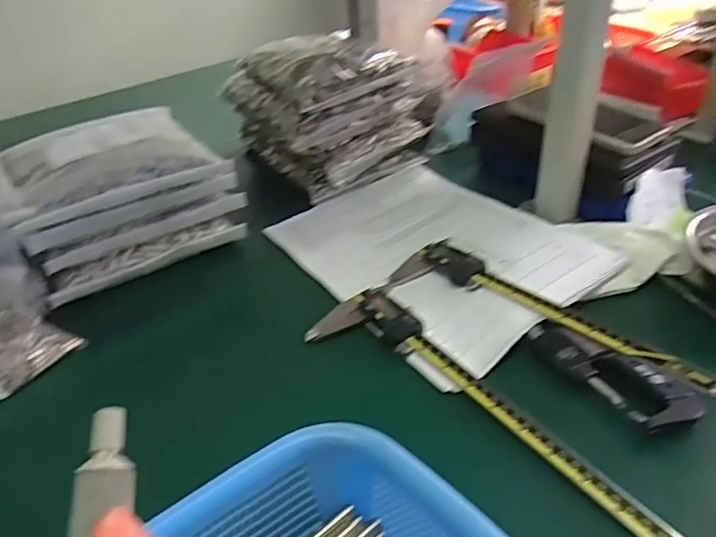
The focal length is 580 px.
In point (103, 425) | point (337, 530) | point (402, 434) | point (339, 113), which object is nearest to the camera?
point (103, 425)

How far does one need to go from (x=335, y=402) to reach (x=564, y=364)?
176 millimetres

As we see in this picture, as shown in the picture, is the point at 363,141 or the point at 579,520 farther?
the point at 363,141

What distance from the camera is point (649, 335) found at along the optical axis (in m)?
0.508

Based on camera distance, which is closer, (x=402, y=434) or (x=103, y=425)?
(x=103, y=425)

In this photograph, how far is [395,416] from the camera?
435 millimetres

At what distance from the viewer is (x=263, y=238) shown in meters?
0.619

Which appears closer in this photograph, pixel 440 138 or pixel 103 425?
pixel 103 425

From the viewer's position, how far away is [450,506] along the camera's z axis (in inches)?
11.46

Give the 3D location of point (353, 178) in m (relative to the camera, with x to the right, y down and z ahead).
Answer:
(-0.005, -0.102, 0.666)

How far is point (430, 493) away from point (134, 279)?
0.392 meters

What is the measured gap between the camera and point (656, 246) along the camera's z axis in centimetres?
51.3

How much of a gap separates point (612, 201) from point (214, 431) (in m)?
0.417

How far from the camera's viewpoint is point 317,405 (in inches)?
18.00

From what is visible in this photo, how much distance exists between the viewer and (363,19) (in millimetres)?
708

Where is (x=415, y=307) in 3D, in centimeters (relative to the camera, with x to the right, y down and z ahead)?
(5.0, 3.4, 51.0)

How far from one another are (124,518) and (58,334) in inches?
14.67

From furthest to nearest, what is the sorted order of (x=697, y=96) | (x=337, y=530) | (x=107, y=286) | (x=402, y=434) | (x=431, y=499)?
(x=697, y=96), (x=107, y=286), (x=402, y=434), (x=337, y=530), (x=431, y=499)

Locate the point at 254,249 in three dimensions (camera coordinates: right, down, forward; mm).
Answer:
(-107, -20, 608)

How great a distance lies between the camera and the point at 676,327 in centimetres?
49.9

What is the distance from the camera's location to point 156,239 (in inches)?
22.90

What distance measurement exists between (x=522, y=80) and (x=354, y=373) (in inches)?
16.65

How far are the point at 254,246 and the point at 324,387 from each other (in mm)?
202
